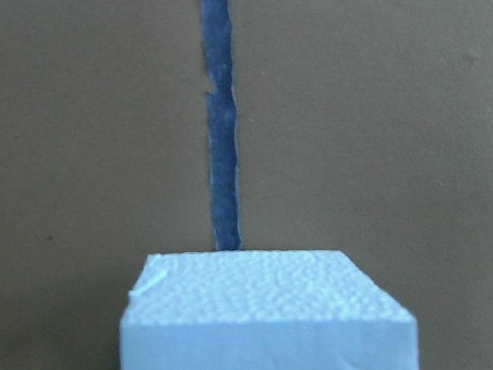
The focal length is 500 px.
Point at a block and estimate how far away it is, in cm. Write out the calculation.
Position in the image: (229, 320)
Endpoints: (121, 320), (415, 320)
Apparent span = 415 − 121 = 294 px
Real span ≈ 5.9 cm
Depth = focal length × real span ÷ apparent span = 500 × 5.9 ÷ 294 = 10.0 cm
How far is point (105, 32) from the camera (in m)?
0.17
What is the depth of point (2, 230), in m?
0.17
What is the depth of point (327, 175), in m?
0.16
